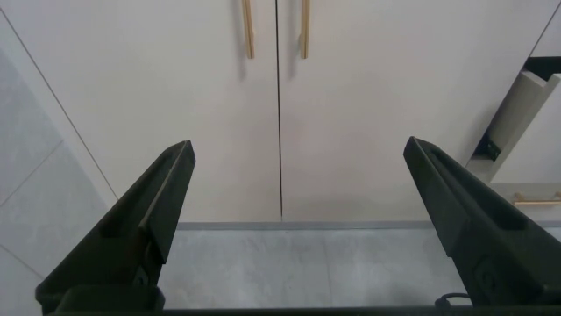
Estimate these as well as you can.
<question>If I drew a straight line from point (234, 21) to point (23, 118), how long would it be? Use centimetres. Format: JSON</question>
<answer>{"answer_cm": 36.9}</answer>
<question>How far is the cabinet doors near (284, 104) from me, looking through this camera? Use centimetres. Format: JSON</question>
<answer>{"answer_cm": 48.7}</answer>
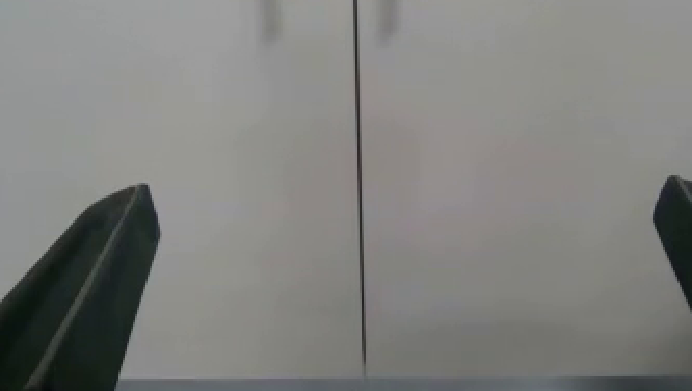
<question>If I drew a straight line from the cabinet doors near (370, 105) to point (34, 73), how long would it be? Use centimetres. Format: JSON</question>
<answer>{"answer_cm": 23.3}</answer>
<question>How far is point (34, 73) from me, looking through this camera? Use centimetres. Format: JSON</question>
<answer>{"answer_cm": 47.6}</answer>
